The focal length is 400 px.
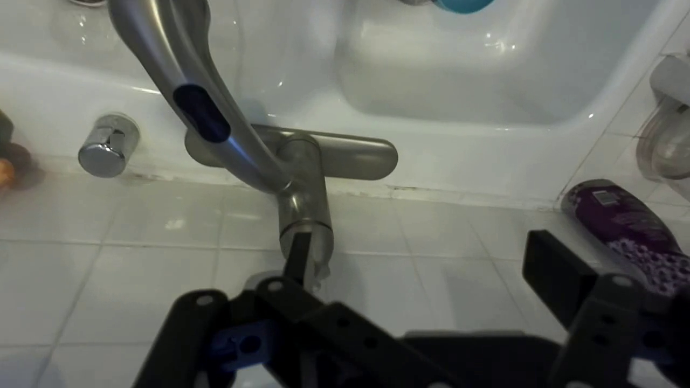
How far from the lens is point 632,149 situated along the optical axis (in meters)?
0.576

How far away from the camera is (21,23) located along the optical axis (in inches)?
16.87

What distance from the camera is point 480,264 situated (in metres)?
0.494

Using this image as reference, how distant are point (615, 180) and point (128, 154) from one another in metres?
0.672

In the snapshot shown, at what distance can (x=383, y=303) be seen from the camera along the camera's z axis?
0.413 metres

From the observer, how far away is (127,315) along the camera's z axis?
34.0 centimetres

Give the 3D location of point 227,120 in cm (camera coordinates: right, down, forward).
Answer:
(-7.3, -4.6, 24.0)

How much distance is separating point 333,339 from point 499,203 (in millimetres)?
570

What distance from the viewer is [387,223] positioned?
51.6 centimetres

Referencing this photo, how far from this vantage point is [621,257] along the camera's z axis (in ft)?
1.731

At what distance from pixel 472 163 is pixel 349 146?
182 mm

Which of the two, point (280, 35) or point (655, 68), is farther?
point (655, 68)

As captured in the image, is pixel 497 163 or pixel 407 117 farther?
pixel 497 163

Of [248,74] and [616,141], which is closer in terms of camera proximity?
[248,74]

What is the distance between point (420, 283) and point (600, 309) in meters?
0.359

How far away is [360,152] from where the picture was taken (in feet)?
1.638

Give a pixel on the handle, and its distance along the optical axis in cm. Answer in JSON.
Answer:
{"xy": [323, 248], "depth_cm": 35.0}

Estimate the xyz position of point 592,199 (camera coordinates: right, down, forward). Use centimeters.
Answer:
(36.0, 0.5, 58.0)
